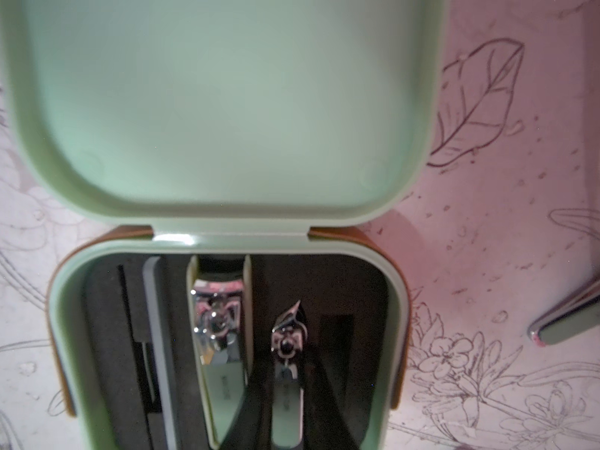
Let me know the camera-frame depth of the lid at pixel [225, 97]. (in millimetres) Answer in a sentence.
From where the picture was taken, the lid at pixel [225, 97] is about 71 mm away.

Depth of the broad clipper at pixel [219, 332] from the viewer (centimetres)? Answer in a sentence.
In camera coordinates, the broad clipper at pixel [219, 332] has a depth of 7.4 cm.

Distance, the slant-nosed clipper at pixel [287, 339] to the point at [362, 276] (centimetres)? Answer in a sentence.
The slant-nosed clipper at pixel [287, 339] and the point at [362, 276] are 3.3 cm apart.

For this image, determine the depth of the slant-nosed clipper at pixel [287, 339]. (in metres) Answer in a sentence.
The depth of the slant-nosed clipper at pixel [287, 339] is 0.087 m.

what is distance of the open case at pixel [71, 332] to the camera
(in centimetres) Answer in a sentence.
Along the camera's viewing axis, the open case at pixel [71, 332] is 7.3 cm out.

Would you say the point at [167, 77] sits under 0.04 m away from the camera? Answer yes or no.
no

